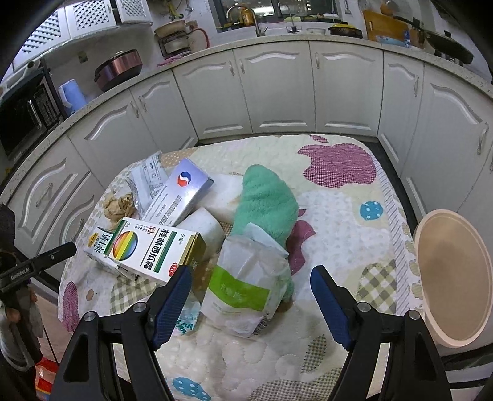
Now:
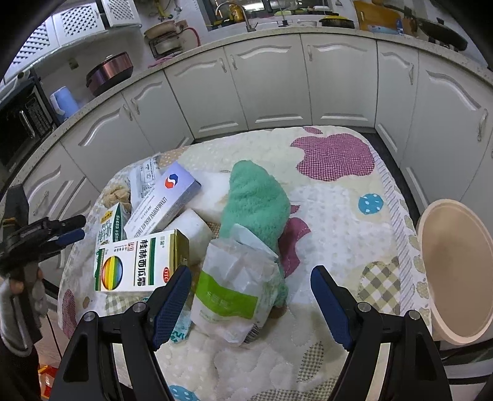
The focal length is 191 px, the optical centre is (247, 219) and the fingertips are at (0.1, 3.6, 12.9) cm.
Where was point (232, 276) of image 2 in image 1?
[246, 270]
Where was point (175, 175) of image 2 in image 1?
[187, 173]
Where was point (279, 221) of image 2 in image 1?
[289, 222]
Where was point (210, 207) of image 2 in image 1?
[223, 207]
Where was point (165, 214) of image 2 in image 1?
[182, 211]
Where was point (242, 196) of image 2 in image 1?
[255, 198]
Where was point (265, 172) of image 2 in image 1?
[277, 177]
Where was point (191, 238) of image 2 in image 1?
[204, 236]
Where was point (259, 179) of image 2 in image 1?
[271, 183]
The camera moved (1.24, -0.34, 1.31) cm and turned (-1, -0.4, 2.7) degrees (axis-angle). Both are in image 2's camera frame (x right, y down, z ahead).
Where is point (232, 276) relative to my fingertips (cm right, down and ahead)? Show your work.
Same point in image 1: (246, 270)
Lens distortion: small
With the camera's turn undone = (246, 270) rotated by (1, 0.4, -2.7) degrees = (250, 266)
Shift in x = 250 - 232 = 18 px
Pixels from centre = 250 - 247 = 3 px
Depth = (focal length · move right - pixels from centre · move ahead) / shift = (191 · 1.24 - 3 · 1.31) / 18 = (236.84 - 3.93) / 18 = 232.91 / 18 = 12.9 cm
Right of the camera ≈ -1.1 cm
Down from the camera ≈ 4.0 cm
From the fingertips = (right, down, depth) - fingertips = (-1.1, 4.0, 12.9) - (0.1, 3.6, 12.9) = (-1.2, 0.4, 0.0) cm
Between the fingers? yes
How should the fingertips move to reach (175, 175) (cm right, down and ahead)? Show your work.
Same point in image 1: (187, 173)
Lens distortion: too large to triangulate
Estimated depth ≈ 19.6 cm
Right of the camera ≈ -8.0 cm
Down from the camera ≈ -4.8 cm
From the fingertips = (right, down, depth) - fingertips = (-8.0, -4.8, 19.6) - (0.1, 3.6, 12.9) = (-8.1, -8.4, 6.7) cm
Between the fingers? no
